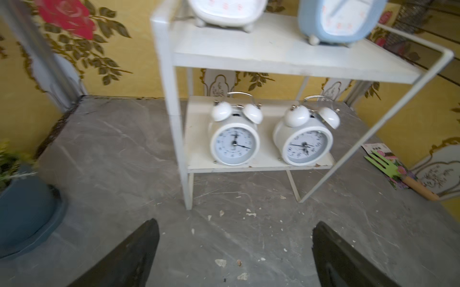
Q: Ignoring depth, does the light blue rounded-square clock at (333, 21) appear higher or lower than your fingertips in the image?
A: higher
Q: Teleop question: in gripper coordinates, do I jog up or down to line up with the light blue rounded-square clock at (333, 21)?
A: up
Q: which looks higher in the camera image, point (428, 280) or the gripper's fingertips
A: the gripper's fingertips
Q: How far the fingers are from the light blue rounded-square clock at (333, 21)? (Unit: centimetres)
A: roughly 22.7 centimetres
